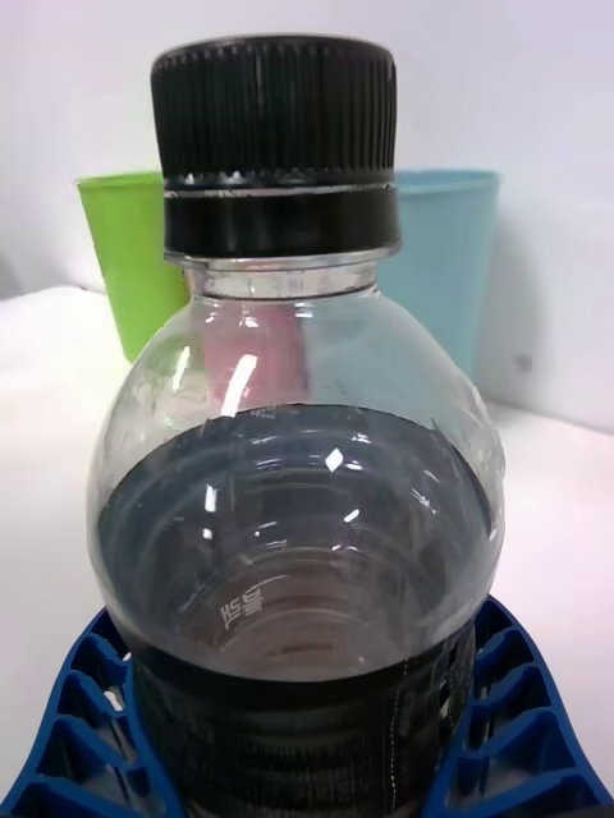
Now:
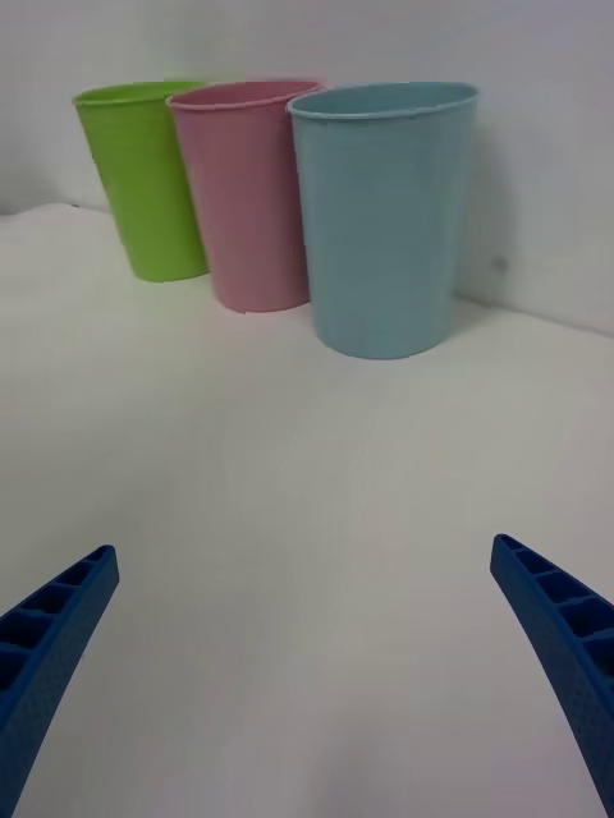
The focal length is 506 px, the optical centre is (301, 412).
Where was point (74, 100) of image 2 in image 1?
[76, 182]
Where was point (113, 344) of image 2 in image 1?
[86, 433]
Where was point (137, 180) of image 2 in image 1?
[132, 262]
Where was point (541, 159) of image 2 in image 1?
[569, 250]
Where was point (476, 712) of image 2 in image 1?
out of view
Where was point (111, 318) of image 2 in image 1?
[91, 404]
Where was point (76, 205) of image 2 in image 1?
[81, 287]
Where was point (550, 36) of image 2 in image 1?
[574, 126]
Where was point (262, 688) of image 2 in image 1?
out of view
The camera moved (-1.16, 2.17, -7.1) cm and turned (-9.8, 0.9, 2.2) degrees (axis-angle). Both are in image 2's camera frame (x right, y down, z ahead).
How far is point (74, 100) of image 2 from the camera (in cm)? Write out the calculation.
Same point in image 1: (76, 182)
Lens distortion: too large to triangulate
Depth by eye ≈ 59.2 cm
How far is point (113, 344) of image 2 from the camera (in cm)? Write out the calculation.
Same point in image 1: (86, 433)
Lens distortion: small
Corrected for the turn = (86, 433) rotated by (9.8, -0.9, -2.2) degrees = (74, 354)
Shift in x = 74 - 113 = -39 px
Pixels from centre = 74 - 301 = -227 px
Depth = (focal length * move right - pixels from centre * move ahead) / shift = (506 * (-1.16) - (-227) * (-7.1)) / (-39) = (-586.96 - 1611.7) / (-39) = -2198.66 / (-39) = 56.4 cm
